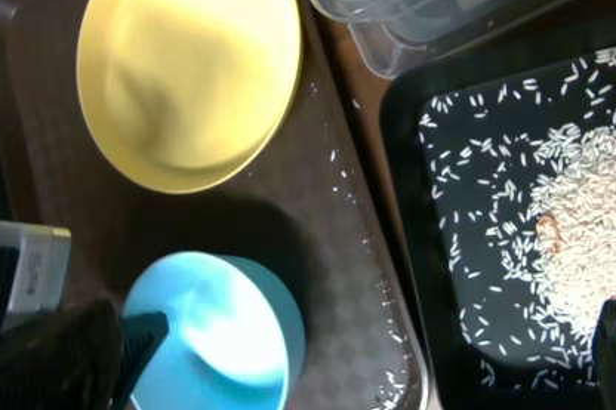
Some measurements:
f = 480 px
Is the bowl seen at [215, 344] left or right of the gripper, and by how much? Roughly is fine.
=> Left 9 cm.
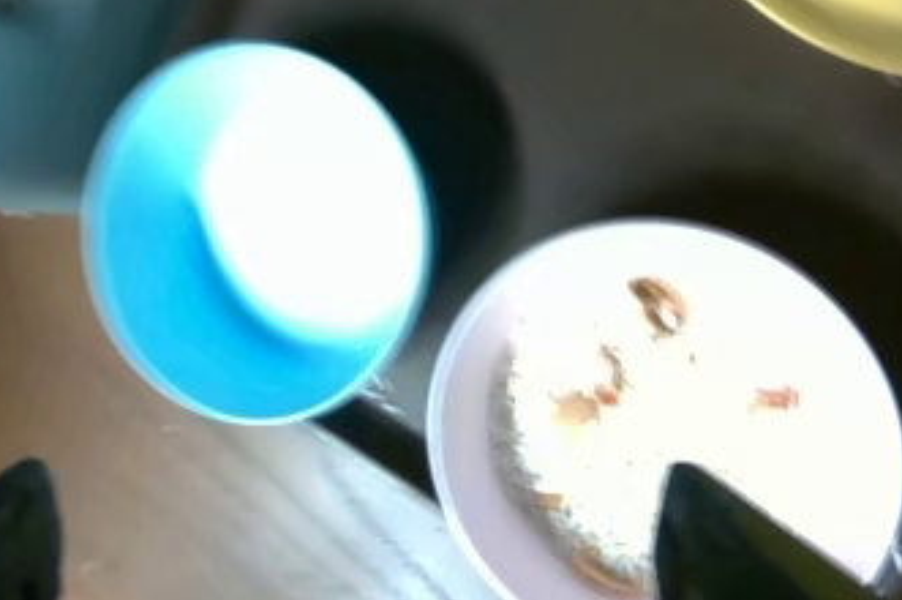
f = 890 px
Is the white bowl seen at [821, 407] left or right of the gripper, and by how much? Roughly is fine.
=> Right 14 cm.
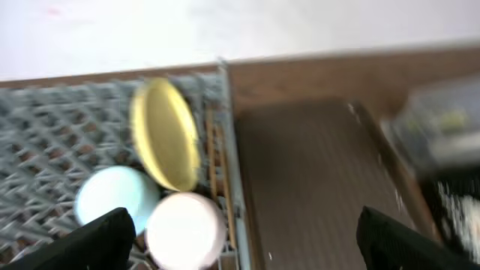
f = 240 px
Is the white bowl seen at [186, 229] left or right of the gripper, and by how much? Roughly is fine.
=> Left 8 cm.
